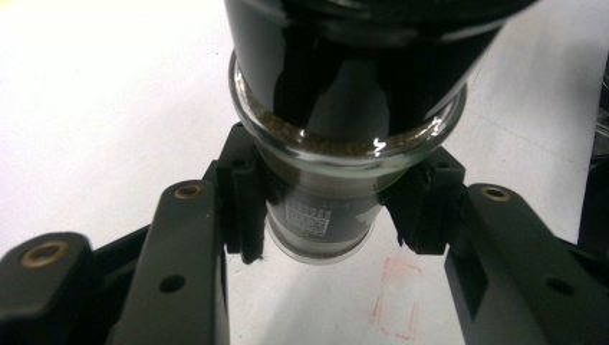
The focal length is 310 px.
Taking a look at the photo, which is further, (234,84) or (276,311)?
(276,311)

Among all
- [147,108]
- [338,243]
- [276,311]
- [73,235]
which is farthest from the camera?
[147,108]

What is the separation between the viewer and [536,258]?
0.196 feet

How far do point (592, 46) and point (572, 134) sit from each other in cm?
12.6

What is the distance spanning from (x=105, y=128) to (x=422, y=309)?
0.828ft

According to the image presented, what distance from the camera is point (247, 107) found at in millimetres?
70

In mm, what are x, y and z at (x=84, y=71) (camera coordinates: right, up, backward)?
(-179, 82, -250)

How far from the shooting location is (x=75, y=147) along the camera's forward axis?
0.723ft

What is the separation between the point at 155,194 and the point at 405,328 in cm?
18.1

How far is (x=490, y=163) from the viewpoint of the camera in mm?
245

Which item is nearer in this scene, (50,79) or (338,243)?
(338,243)

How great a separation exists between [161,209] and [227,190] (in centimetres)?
1.9

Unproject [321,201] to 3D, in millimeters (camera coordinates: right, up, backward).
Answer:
(4, -8, -86)

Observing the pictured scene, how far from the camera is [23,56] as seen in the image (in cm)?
25.2

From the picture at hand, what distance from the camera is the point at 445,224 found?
8.9cm

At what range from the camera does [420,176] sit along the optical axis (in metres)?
0.091

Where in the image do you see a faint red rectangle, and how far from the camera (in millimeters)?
(397,302), 192 millimeters

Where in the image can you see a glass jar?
(345,135)

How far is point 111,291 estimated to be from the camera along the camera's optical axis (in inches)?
2.61
